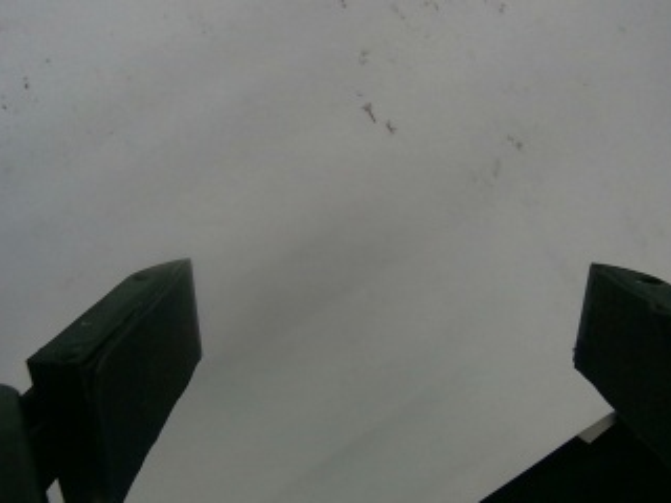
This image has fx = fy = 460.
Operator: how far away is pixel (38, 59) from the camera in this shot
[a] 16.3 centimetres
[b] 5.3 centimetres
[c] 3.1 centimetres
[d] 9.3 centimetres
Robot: a
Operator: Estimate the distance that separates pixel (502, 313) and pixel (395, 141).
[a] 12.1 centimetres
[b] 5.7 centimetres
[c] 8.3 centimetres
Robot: c
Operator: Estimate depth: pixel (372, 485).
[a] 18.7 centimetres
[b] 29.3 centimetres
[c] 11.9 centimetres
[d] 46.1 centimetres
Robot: a
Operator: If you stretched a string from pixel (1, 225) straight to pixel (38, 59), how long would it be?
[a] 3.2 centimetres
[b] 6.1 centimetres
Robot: b
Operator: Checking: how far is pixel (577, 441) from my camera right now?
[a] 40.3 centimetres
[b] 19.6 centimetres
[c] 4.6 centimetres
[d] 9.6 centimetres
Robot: b
